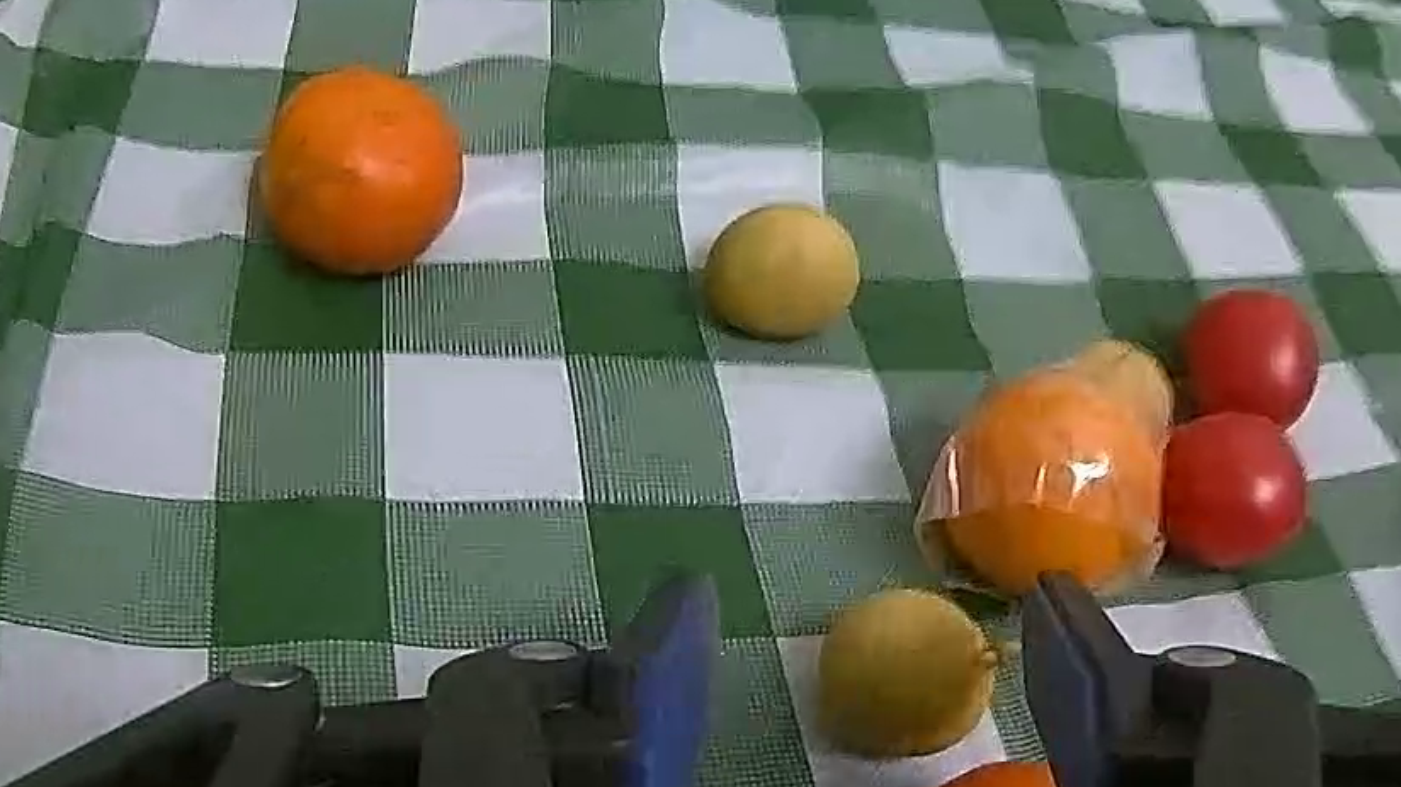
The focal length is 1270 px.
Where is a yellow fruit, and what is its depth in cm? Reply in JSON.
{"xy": [784, 272], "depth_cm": 24.1}
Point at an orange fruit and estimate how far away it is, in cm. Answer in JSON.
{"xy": [359, 158], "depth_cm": 21.3}
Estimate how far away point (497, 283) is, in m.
0.24
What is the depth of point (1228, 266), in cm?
30.8
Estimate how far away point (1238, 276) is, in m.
0.31
